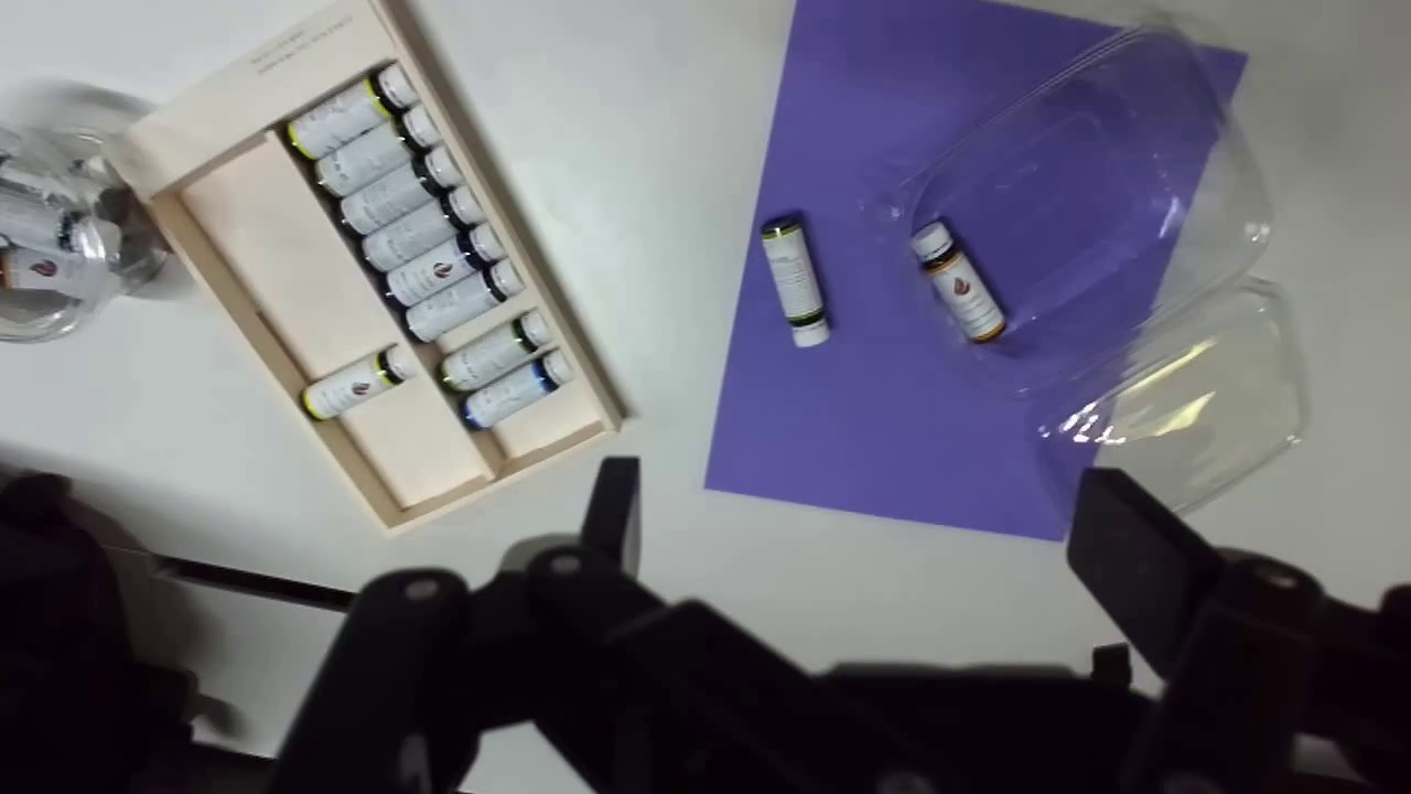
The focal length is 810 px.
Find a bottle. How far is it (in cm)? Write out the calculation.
Position in the image: (546, 373)
Endpoints: (464, 419), (566, 363)
Apparent size = sqrt((566 - 464)^2 + (419 - 363)^2) = 116 px
True size ≈ 7.7 cm
Depth = focal length * true size / apparent size = 810 * 7.7 / 116 = 53.8 cm
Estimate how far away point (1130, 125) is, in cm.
47.7
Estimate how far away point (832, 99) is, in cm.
47.2
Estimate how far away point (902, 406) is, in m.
0.540
